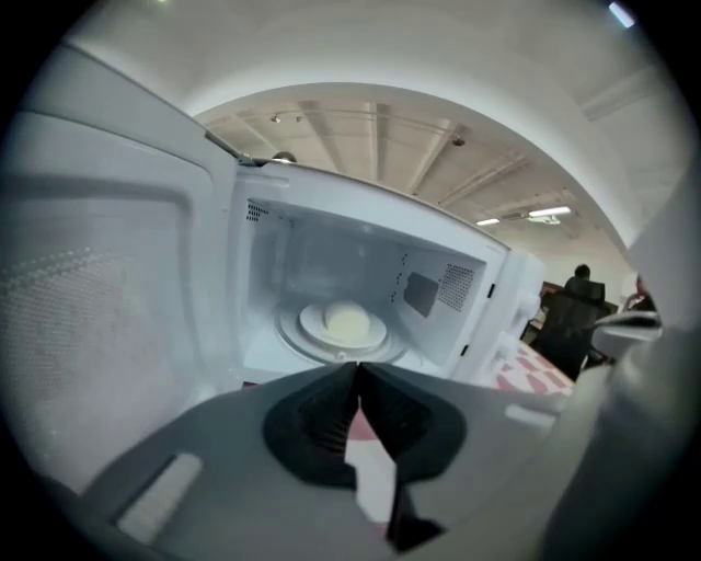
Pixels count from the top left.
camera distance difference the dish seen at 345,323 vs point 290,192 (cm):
15.2
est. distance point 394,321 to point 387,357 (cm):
13.3
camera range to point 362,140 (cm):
305.8
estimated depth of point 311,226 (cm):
38.3
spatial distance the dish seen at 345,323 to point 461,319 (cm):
18.6
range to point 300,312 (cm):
31.7
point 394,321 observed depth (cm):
37.1
